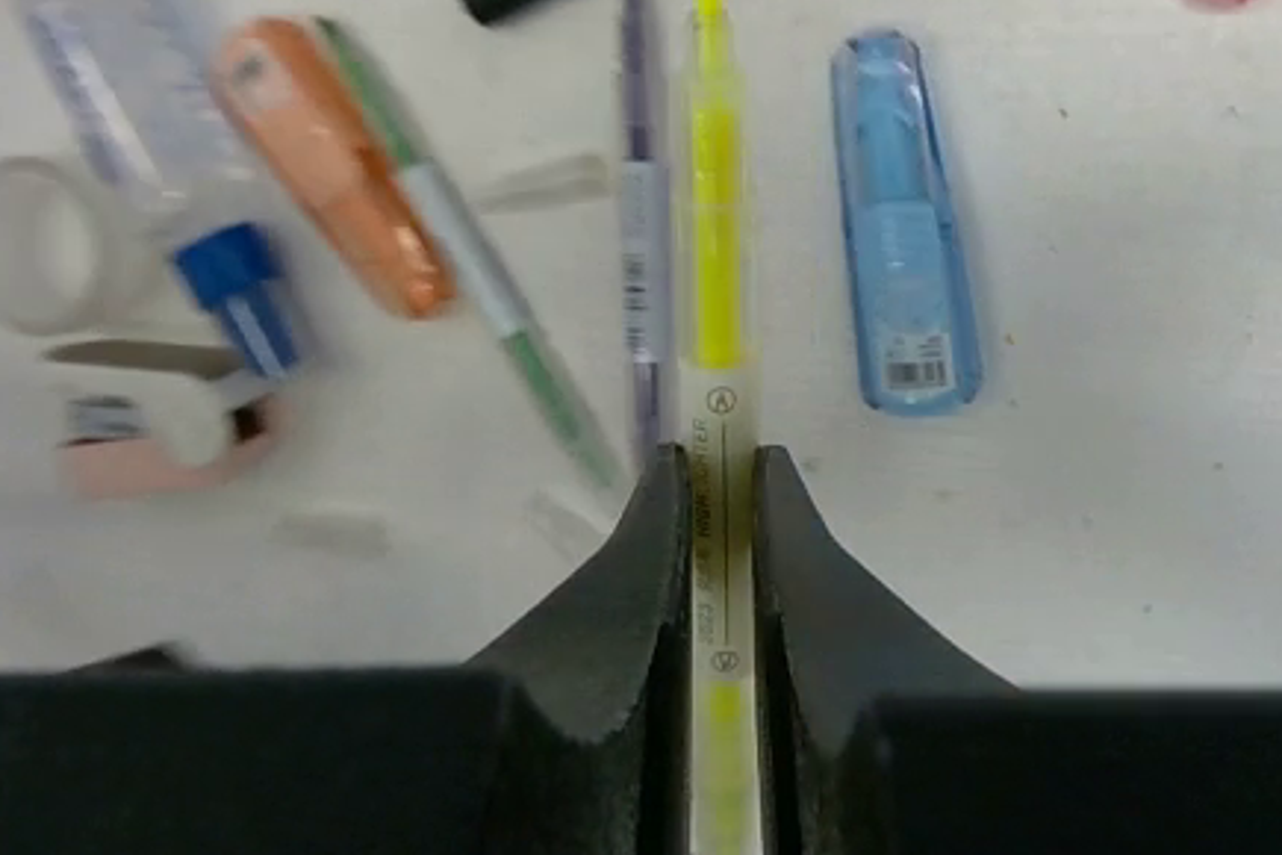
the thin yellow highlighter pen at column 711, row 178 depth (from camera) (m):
0.131
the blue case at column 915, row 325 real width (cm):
2.4
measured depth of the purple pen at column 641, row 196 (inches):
10.8
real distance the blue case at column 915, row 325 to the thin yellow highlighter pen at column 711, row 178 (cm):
13.3
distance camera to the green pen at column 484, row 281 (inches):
11.4
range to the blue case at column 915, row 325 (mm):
256
